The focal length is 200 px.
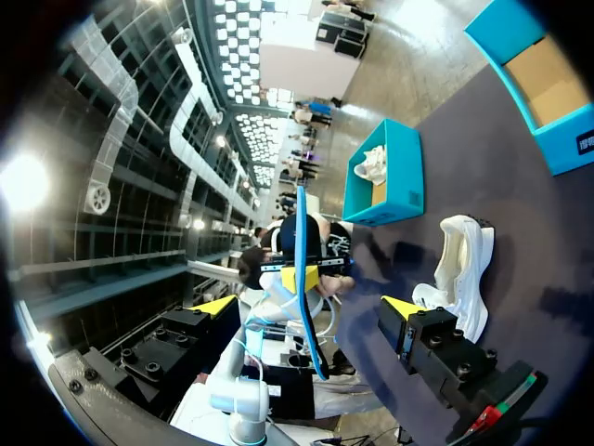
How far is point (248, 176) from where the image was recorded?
7.475 m

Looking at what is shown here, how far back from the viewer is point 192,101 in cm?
403.8

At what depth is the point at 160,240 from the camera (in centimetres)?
477.7

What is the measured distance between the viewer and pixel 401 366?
0.429 meters

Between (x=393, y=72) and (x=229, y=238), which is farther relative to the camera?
(x=229, y=238)

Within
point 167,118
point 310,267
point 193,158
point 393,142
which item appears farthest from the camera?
point 193,158

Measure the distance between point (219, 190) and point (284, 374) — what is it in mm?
6532

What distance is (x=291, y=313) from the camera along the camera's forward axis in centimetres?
48.6

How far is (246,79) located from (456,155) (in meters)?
7.102

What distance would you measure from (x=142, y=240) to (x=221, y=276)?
3047 millimetres

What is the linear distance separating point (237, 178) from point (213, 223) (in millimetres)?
2035

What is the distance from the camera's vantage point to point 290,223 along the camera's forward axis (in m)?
0.326

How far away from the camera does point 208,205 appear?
698.0 centimetres

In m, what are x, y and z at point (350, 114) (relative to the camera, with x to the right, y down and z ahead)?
(0.993, -2.805, 4.183)

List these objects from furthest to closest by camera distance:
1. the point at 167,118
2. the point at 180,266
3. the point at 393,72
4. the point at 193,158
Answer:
the point at 180,266 → the point at 193,158 → the point at 167,118 → the point at 393,72

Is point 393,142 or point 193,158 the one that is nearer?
point 393,142

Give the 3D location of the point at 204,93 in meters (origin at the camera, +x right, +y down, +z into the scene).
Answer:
(-3.319, -4.244, 4.396)

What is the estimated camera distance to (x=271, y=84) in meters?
4.992

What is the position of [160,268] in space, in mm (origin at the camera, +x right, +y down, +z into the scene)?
(-4628, 1224, 4641)

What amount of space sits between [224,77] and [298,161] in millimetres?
4273

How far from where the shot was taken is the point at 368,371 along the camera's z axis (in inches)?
23.29

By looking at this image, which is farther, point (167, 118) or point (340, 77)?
point (340, 77)

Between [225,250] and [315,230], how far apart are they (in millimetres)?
8104
